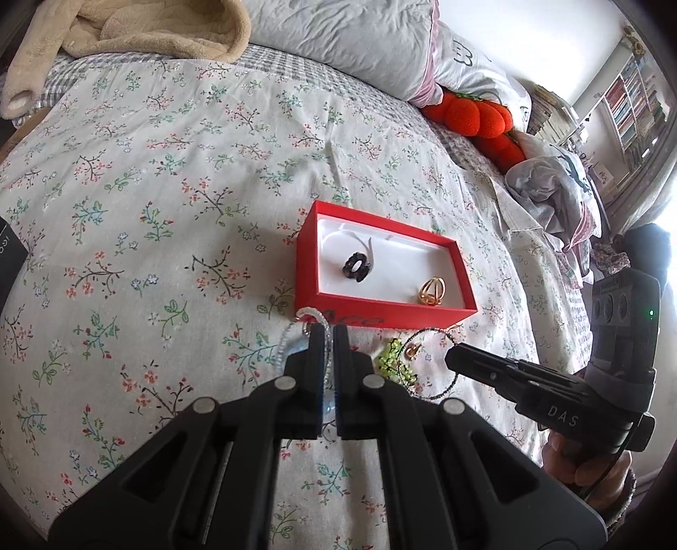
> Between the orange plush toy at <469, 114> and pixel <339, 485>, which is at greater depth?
the orange plush toy at <469, 114>
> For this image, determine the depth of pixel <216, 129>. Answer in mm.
The camera is 318 mm from pixel <216, 129>.
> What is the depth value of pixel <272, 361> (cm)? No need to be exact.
The camera is 20 cm from pixel <272, 361>.
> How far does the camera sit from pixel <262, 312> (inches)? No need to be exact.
I'd say 8 in.
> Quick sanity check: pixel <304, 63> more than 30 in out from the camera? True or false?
false
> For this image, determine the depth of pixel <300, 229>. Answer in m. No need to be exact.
Roughly 0.28 m from the viewpoint.
